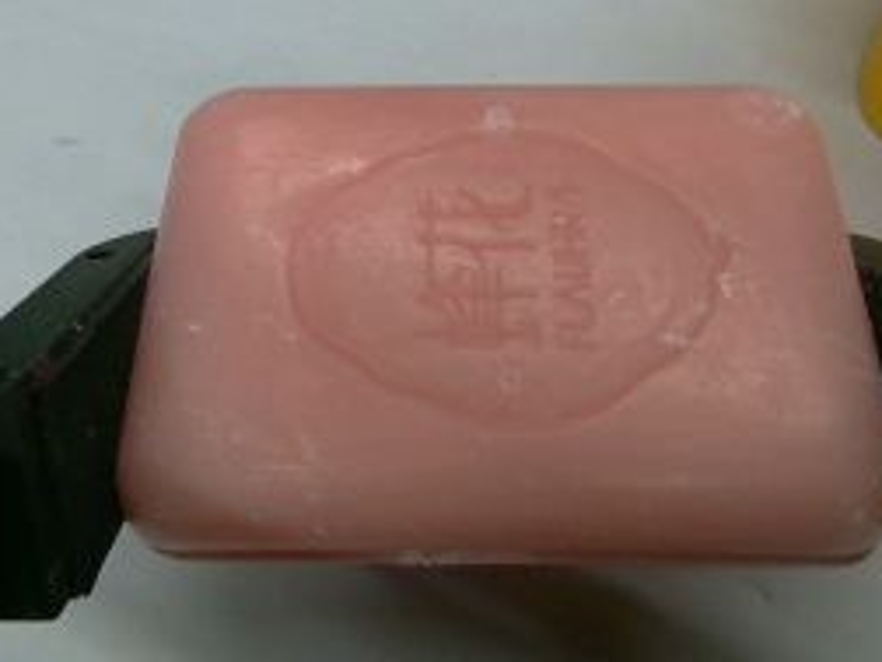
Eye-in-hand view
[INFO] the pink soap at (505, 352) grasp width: 4.8 cm
